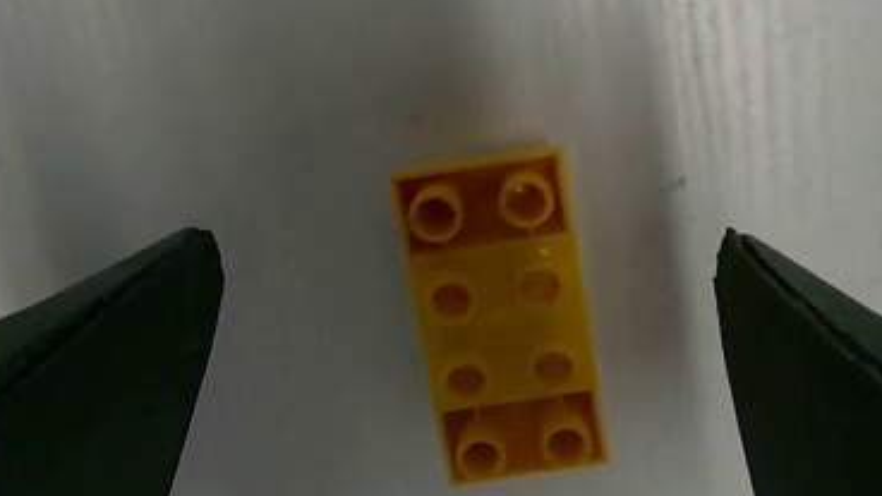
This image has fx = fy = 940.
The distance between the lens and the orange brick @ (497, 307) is 7 inches.
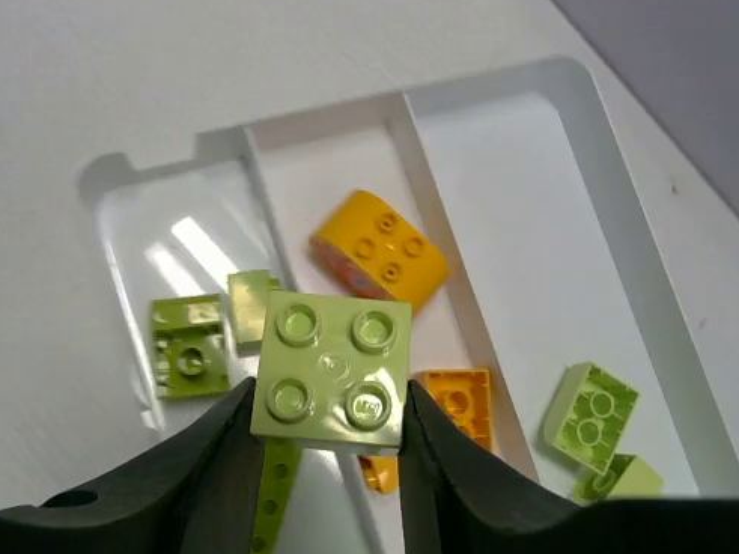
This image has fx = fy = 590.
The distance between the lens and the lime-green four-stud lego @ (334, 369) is 5 inches.
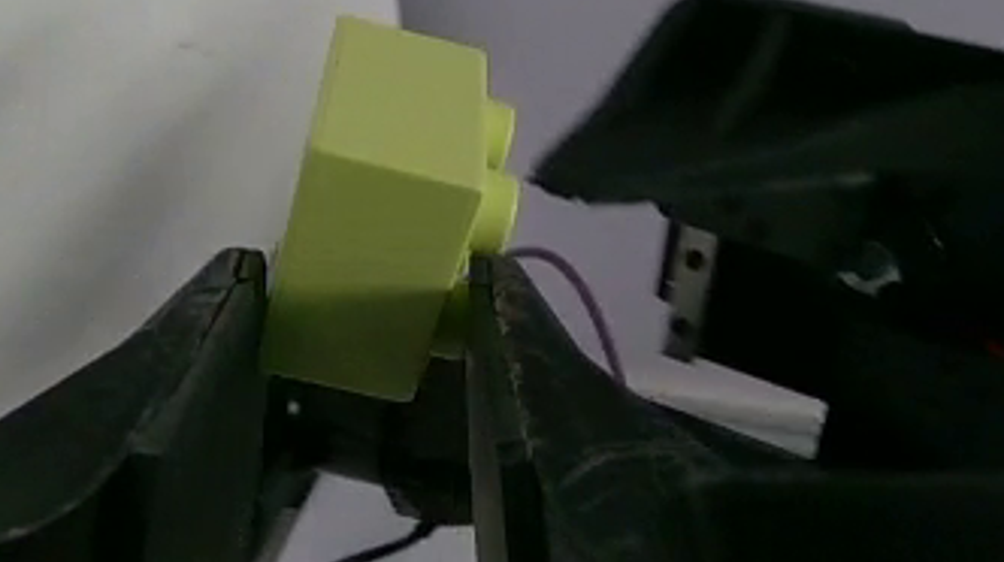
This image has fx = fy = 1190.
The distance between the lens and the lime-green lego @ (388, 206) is 5 inches.
